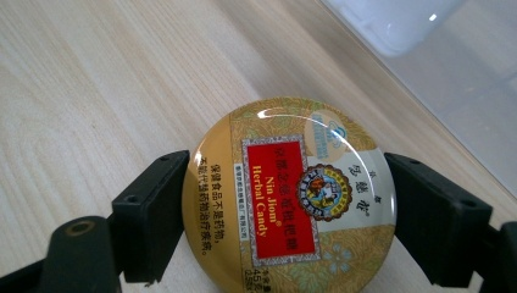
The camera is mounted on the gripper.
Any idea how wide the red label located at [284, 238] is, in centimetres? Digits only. 1.3
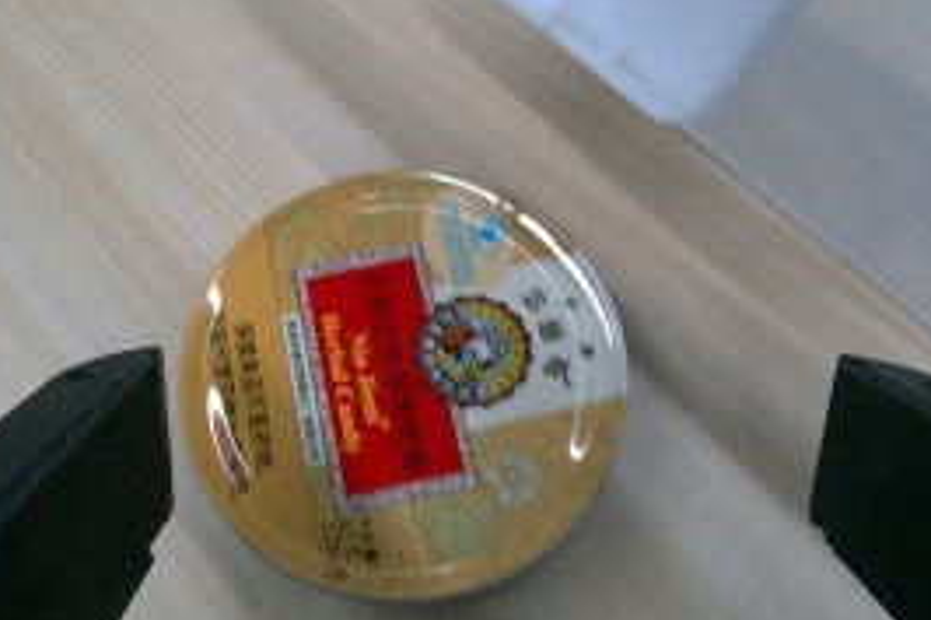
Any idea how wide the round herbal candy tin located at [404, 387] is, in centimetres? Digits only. 6.8
